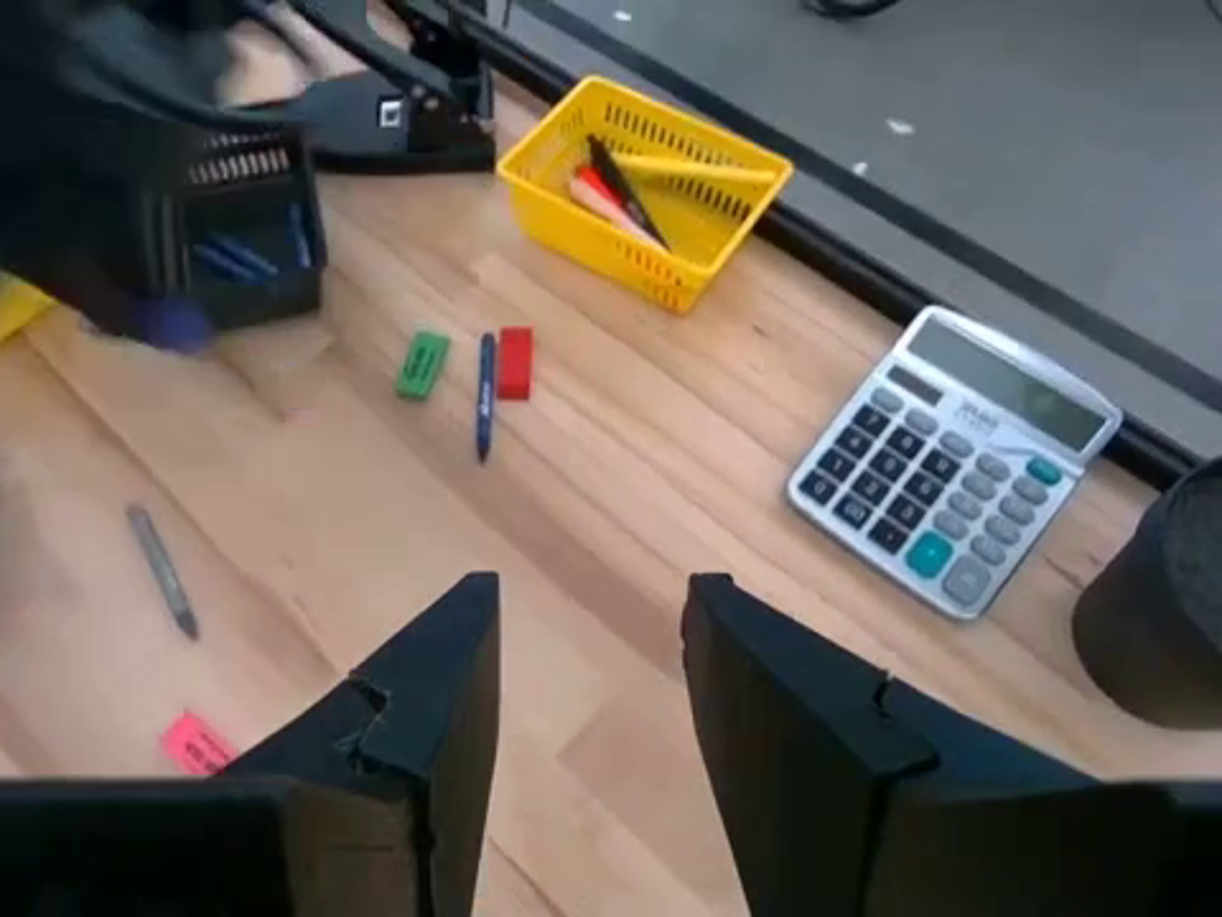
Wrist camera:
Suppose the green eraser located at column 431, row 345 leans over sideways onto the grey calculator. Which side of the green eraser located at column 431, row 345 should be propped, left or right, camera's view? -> right
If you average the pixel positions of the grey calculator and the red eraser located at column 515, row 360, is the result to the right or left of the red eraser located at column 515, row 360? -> right
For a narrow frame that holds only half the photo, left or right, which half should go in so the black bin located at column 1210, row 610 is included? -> right
